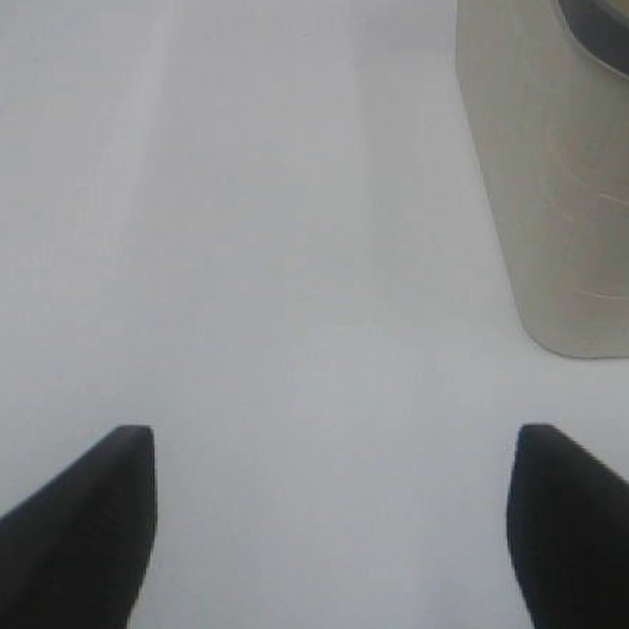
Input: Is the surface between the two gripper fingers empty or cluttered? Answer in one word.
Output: Empty
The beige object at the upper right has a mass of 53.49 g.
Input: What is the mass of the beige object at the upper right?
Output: 53.49 g
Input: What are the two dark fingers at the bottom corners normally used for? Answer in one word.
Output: Gripping
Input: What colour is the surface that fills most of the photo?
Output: The surface is a pale greyish white.
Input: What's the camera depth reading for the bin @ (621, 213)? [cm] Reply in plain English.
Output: The depth is 31.4 centimeters.
